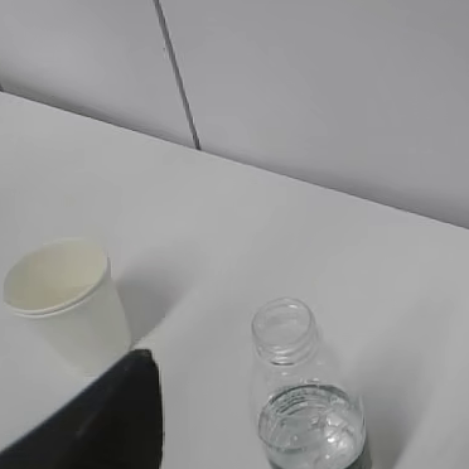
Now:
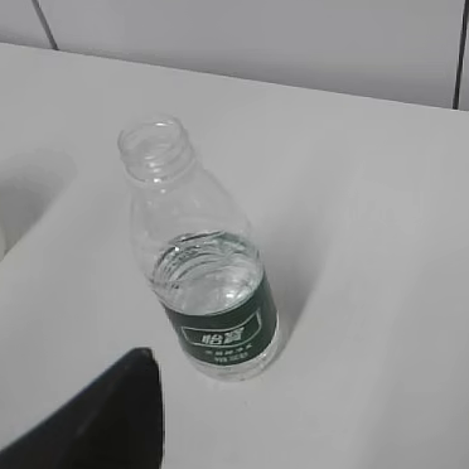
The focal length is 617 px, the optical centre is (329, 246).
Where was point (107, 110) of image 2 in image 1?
[236, 214]
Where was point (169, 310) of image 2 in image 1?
[272, 463]
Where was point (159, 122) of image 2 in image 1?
[291, 304]
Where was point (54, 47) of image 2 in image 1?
[197, 146]
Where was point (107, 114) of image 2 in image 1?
[236, 218]
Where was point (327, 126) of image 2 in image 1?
[440, 258]
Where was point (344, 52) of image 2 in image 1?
[466, 186]
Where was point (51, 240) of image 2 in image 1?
[171, 342]
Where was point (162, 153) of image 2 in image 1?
[290, 342]
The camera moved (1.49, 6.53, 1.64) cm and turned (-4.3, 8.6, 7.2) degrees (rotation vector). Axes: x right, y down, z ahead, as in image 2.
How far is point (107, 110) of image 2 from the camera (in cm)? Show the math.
Same point in image 1: (236, 214)
Lens distortion: small
With the camera's turn undone = (236, 214) rotated by (4.3, -8.6, -7.2) degrees = (131, 184)
Shift in y = 184 - 110 = 74 px
Pixels from centre = 184 - 246 = -62 px
Depth = (focal length * move down - pixels from centre * move ahead) / shift = (617 * 6.53 - (-62) * 1.64) / 74 = (4029.01 - (-101.68)) / 74 = 4130.69 / 74 = 55.8 cm
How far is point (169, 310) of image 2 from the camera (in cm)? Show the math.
Same point in image 1: (272, 463)
Lens distortion: small
With the camera's turn undone = (272, 463) rotated by (4.3, -8.6, -7.2) degrees = (204, 428)
Shift in y = 428 - 310 = 118 px
Pixels from centre = 428 - 246 = 182 px
Depth = (focal length * move down - pixels from centre * move ahead) / shift = (617 * 6.53 - 182 * 1.64) / 118 = (4029.01 - 298.48) / 118 = 3730.53 / 118 = 31.6 cm
